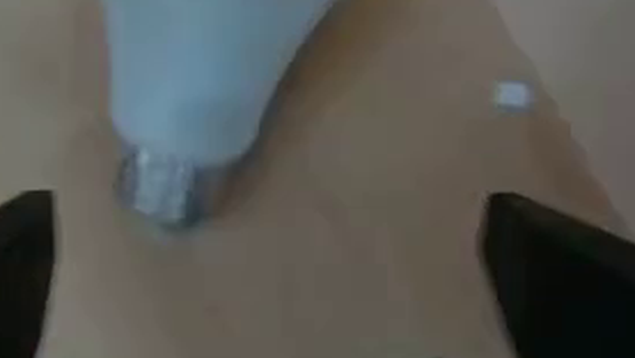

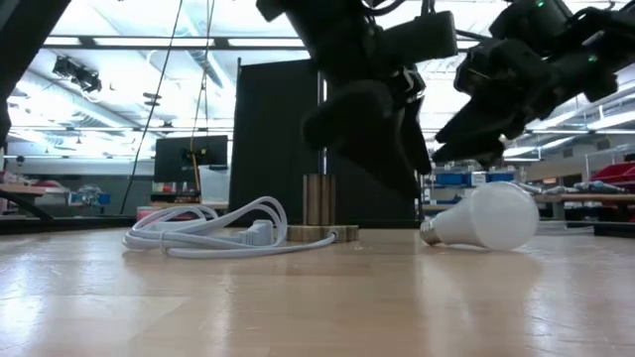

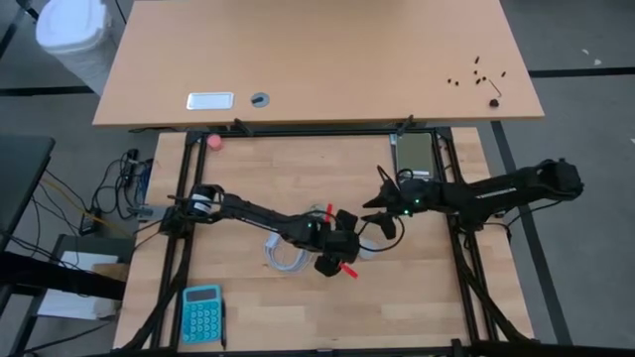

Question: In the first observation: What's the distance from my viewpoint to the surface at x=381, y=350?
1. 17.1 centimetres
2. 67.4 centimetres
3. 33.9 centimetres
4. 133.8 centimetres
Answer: 1

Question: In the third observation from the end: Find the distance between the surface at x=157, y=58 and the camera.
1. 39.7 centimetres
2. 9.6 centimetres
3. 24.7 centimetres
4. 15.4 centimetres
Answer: 4

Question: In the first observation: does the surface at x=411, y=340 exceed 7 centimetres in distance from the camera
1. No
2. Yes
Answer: 2

